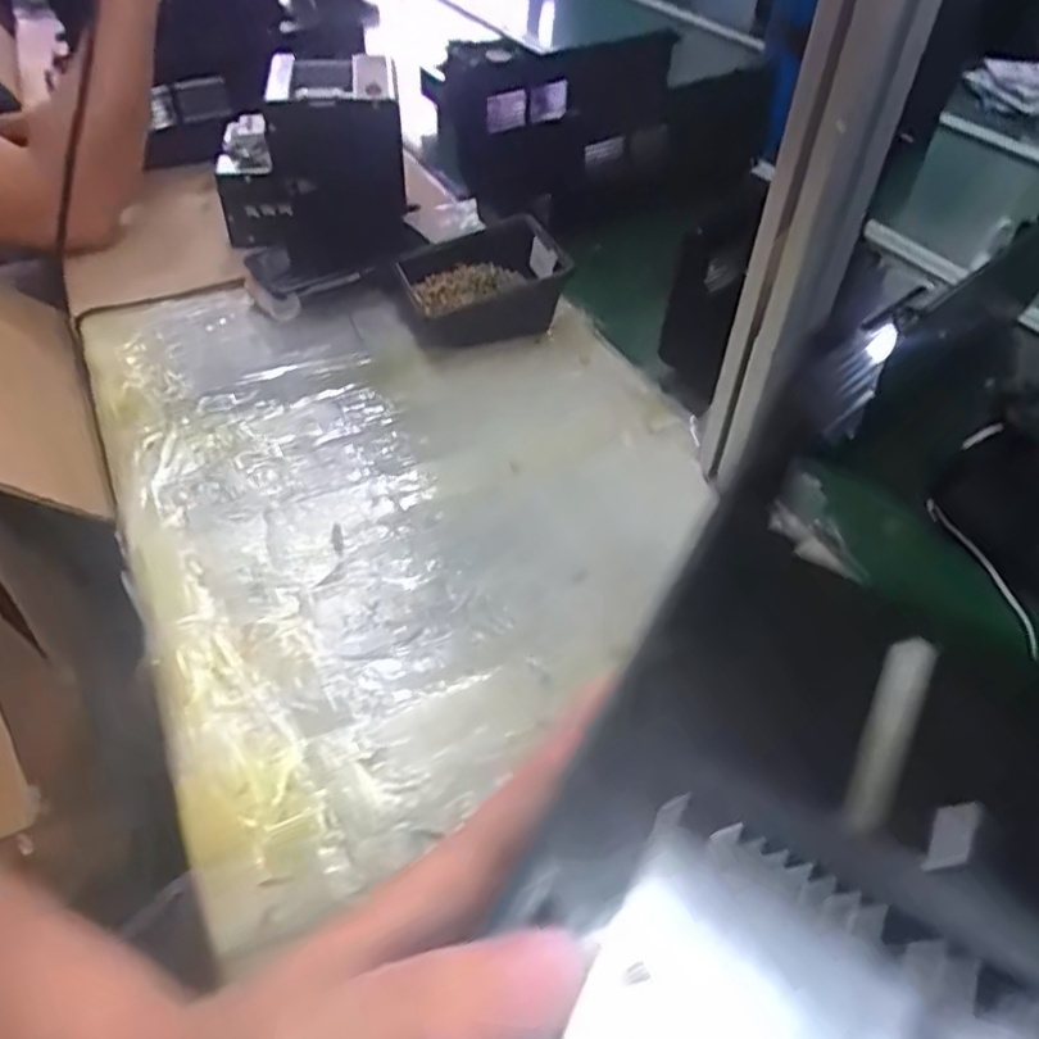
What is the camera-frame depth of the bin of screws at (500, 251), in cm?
71.8
